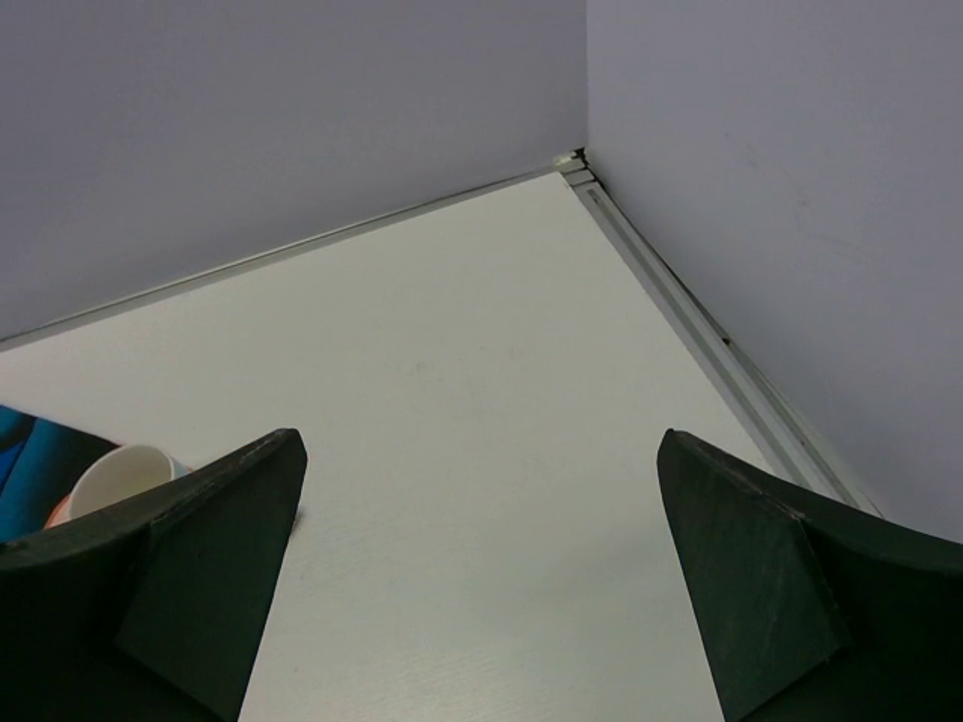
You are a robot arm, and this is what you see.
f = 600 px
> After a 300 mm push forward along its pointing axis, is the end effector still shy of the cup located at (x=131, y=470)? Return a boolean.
False
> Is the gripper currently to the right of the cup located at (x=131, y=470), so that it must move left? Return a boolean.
True
